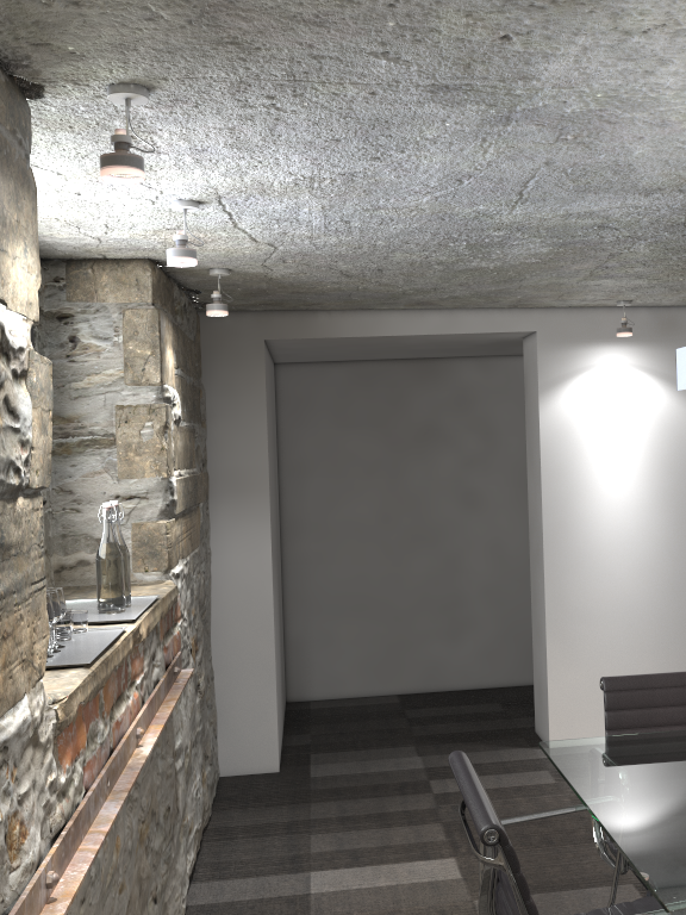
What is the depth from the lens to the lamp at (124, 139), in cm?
186.1
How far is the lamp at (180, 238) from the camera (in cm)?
272.0
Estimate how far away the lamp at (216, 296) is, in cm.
374.8
